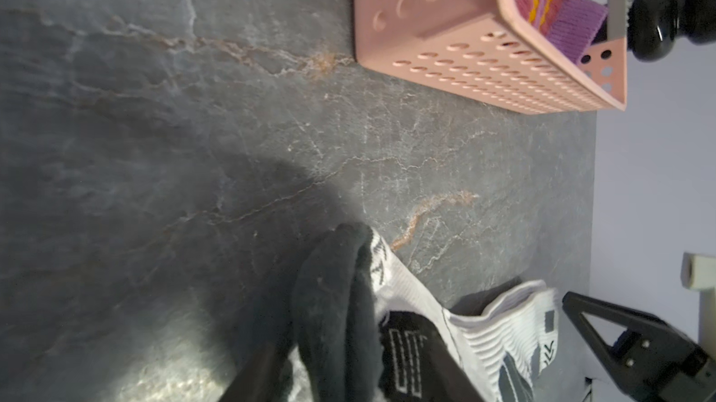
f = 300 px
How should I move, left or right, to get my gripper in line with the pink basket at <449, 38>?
Right
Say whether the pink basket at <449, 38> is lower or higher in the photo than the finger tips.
Higher
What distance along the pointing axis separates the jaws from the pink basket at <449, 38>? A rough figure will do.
3 in
